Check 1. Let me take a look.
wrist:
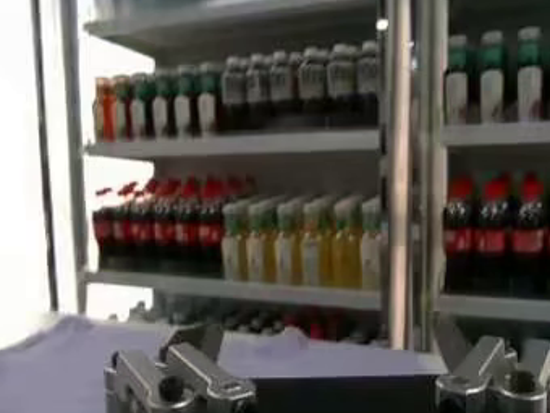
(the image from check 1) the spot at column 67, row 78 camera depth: 98.9 centimetres
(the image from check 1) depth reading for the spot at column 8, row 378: 46.5 centimetres
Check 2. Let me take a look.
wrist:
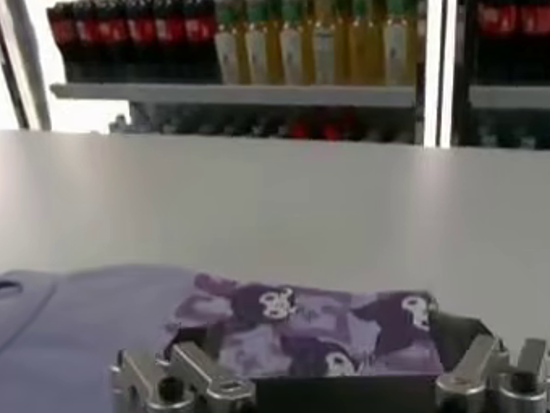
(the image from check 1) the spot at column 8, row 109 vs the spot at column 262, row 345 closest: the spot at column 262, row 345
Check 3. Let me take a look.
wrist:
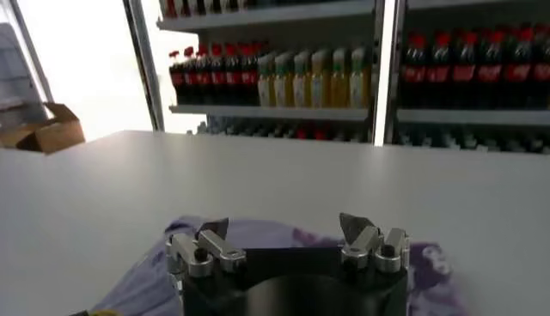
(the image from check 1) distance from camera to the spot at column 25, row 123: 217.7 centimetres
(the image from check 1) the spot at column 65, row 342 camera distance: 53.6 centimetres
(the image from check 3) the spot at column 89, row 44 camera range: 216.7 centimetres
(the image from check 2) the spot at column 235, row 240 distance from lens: 41.2 centimetres
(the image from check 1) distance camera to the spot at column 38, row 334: 54.9 centimetres
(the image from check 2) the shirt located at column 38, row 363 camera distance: 29.4 centimetres
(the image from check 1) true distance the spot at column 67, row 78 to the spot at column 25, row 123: 133.8 centimetres
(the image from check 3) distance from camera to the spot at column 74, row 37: 219.0 centimetres
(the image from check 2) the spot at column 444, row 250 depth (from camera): 36.6 centimetres
